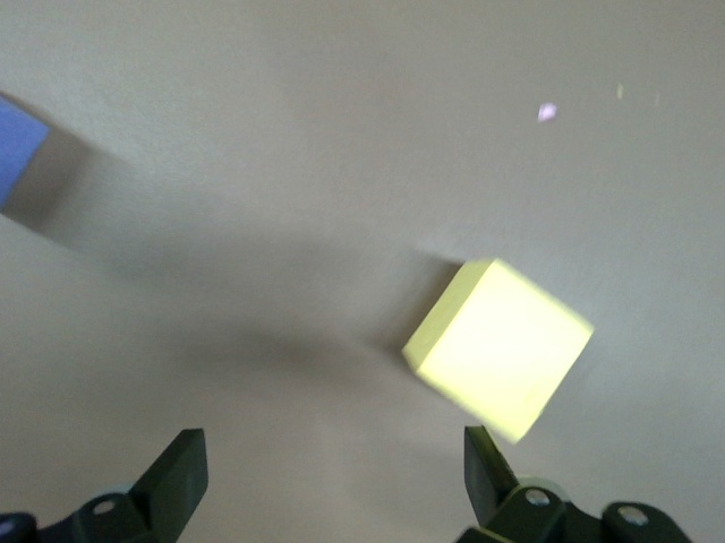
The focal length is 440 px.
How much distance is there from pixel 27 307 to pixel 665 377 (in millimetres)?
381

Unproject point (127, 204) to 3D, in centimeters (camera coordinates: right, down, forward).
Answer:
(-13.9, -4.0, 25.4)

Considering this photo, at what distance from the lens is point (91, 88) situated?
25.3 cm

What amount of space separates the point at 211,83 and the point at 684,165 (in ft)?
0.935

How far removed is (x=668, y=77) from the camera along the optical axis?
0.850ft

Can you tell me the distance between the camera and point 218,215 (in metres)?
0.255

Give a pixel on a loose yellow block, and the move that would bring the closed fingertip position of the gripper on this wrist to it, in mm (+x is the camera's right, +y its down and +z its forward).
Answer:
(499, 347), offset (73, -25, 39)

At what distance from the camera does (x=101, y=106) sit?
0.830 feet

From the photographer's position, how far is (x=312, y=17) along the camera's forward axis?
0.254m

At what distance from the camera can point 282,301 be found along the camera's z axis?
0.256 metres

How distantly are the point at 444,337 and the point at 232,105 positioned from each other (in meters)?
0.179

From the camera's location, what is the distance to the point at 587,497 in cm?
26.1

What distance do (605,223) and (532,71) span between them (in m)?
0.100

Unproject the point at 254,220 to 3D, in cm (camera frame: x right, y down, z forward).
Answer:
(-6.5, -3.1, 25.5)

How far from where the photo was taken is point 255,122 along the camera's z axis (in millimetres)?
255
